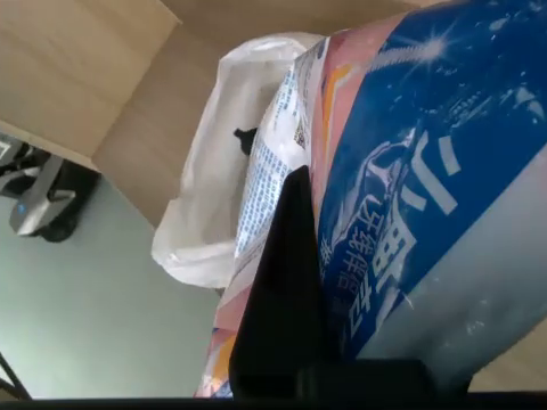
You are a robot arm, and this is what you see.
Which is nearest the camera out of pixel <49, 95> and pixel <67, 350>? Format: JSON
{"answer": "pixel <49, 95>"}

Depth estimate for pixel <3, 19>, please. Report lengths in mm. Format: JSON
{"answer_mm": 565}

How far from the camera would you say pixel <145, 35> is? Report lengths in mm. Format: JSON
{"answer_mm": 706}

